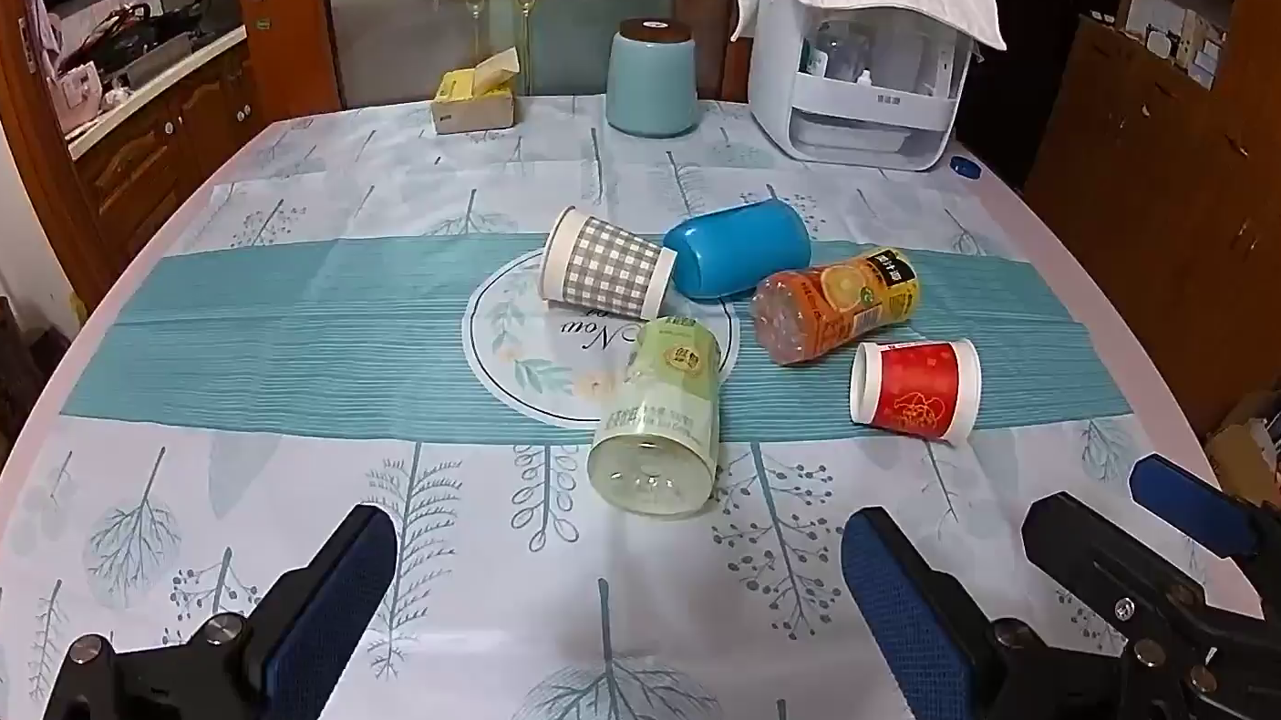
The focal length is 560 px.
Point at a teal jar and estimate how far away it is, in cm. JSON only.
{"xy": [653, 54], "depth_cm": 57.1}
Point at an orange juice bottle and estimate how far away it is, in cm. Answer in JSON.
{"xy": [805, 313], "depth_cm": 34.6}
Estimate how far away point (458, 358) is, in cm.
38.1
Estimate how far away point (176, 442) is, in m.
0.312
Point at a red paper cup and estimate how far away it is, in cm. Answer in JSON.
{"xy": [922, 391], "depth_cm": 30.6}
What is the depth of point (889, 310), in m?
0.379
